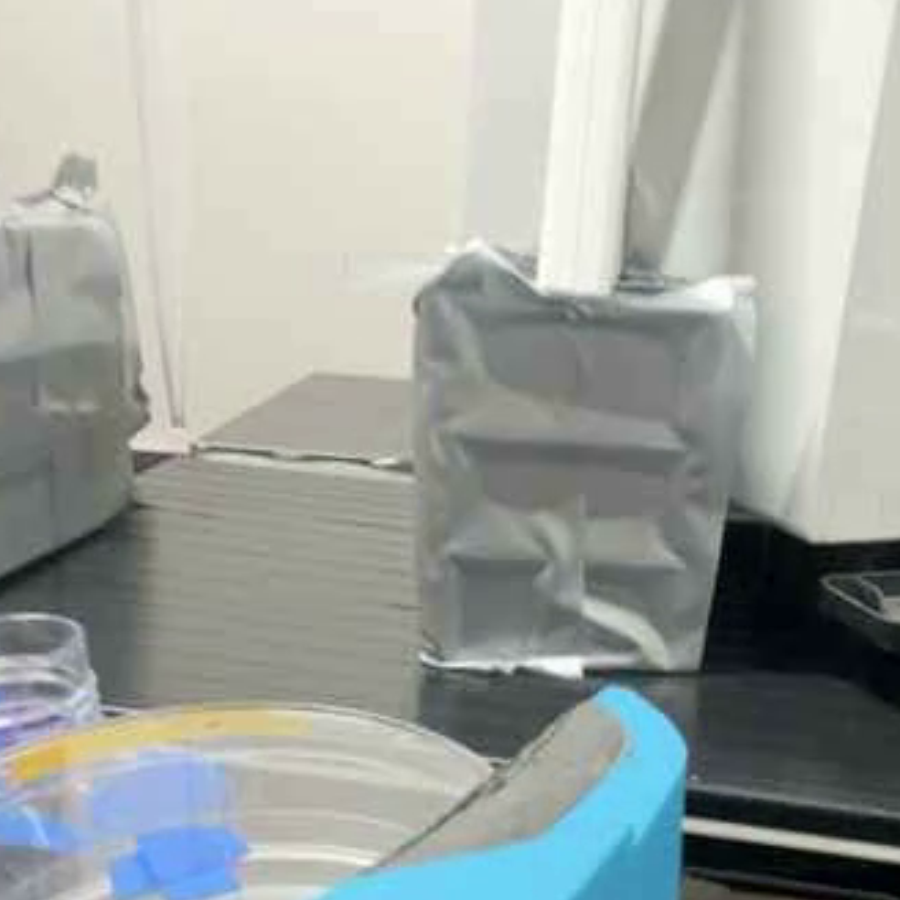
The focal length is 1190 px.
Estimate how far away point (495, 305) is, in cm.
32.7
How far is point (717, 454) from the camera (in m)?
0.345
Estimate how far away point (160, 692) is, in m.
0.336
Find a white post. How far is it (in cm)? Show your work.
Pixel: (580, 108)
Endpoints: (554, 115), (633, 123)
Size in pixels = √((633 − 554)² + (123 − 115)²) = 79 px
True size ≈ 2.1 cm
Depth = focal length × true size ÷ size in pixels = 1190 × 2.1 ÷ 79 = 31.6 cm
